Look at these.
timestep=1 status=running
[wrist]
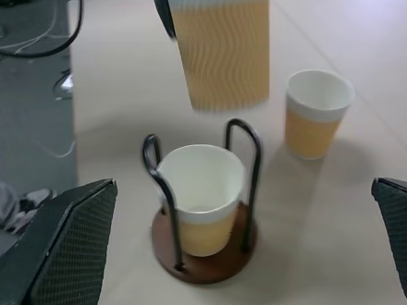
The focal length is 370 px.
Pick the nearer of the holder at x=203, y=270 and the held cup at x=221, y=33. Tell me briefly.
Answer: The held cup is closer.
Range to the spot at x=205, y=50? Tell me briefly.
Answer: It's roughly 219mm from the lens.
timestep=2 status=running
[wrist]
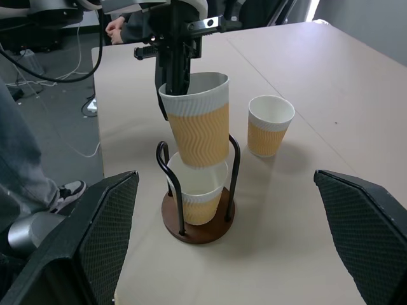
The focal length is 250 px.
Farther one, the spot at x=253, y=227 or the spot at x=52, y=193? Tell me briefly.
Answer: The spot at x=52, y=193, by depth.
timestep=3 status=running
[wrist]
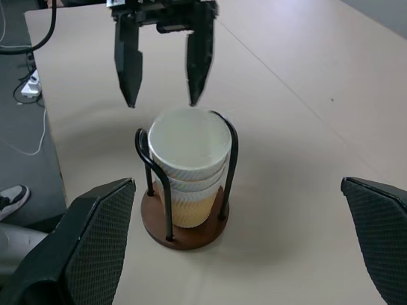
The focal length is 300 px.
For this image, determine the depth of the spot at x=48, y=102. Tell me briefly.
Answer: About 459mm.
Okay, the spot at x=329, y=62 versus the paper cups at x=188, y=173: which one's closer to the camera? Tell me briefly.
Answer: Should be the paper cups at x=188, y=173.
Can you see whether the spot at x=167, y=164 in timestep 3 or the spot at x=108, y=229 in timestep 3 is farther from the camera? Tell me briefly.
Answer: The spot at x=167, y=164 in timestep 3 is deeper.
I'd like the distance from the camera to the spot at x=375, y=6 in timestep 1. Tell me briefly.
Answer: I'd estimate 722mm.
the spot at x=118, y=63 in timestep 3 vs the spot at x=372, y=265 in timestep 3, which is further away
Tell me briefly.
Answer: It's the spot at x=118, y=63 in timestep 3.
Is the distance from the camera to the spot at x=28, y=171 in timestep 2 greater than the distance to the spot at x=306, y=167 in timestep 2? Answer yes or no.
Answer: Yes.
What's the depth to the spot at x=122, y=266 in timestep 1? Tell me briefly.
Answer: Somewhere near 340mm.
